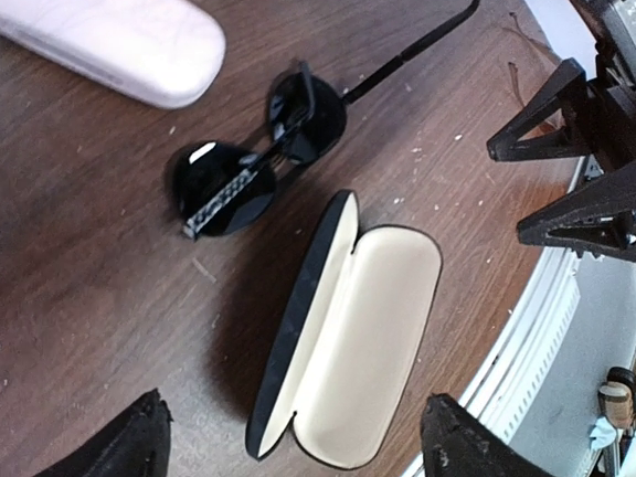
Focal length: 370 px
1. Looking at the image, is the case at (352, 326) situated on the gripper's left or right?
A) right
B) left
A) right
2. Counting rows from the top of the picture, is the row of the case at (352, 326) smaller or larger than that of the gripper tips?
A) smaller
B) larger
A) smaller
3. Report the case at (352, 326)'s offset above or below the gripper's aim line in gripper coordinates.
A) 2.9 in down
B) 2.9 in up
A) 2.9 in down
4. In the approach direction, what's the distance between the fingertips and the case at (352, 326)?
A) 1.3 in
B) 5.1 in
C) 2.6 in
B) 5.1 in
